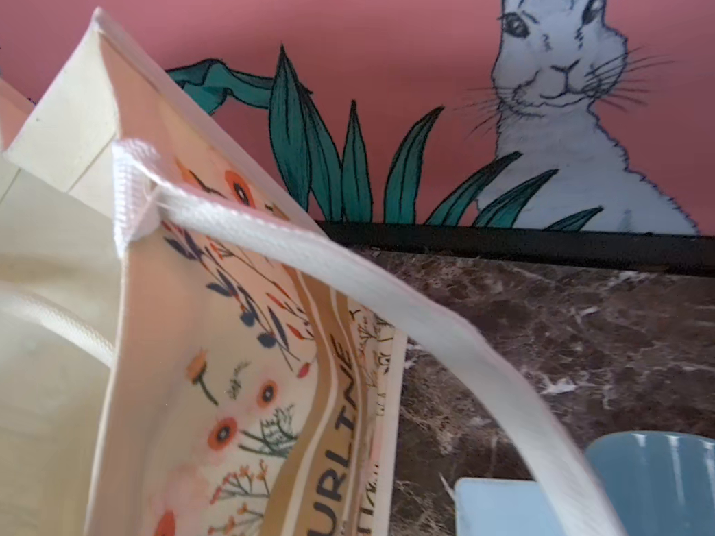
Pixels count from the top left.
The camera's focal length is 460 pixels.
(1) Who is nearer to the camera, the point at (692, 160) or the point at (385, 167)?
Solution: It's the point at (692, 160).
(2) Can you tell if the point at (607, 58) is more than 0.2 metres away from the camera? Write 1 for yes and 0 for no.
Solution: 1
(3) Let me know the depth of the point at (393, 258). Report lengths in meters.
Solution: It's 0.444 metres away.
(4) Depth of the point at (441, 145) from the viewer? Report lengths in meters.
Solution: Looks like 0.384 metres.
